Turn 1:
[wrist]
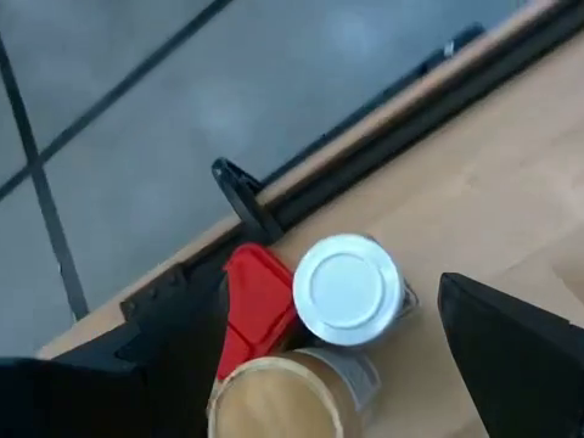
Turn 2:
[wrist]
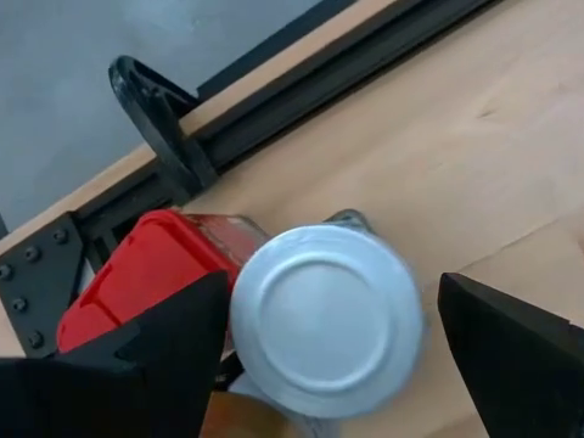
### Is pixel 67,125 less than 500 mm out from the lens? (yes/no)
No.

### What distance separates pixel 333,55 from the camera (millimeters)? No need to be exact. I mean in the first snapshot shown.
The camera is 1236 mm from pixel 333,55.

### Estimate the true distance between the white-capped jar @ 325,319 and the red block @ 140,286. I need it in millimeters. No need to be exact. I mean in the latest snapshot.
Approximately 68 mm.

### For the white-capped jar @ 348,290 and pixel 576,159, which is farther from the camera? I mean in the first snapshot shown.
Pixel 576,159 lies farther out.

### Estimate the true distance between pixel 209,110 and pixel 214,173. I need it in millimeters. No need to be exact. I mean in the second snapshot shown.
~34 mm

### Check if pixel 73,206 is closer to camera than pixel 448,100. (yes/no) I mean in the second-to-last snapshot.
No.

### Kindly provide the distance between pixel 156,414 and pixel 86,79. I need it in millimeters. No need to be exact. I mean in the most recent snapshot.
Roughly 1302 mm.

